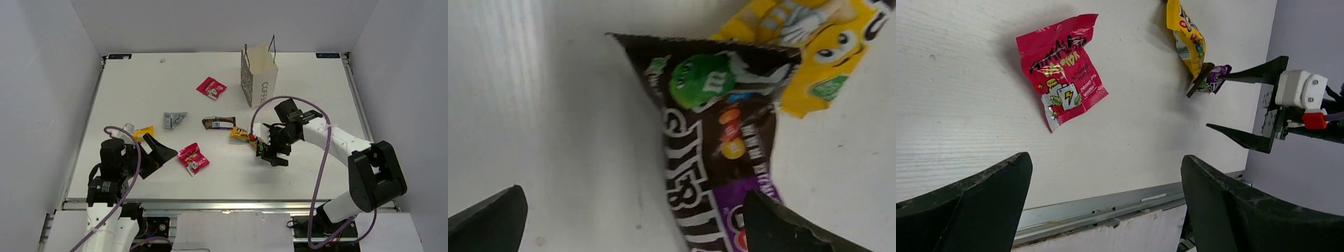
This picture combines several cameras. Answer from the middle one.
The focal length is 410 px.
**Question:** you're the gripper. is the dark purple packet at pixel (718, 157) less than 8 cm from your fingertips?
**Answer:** yes

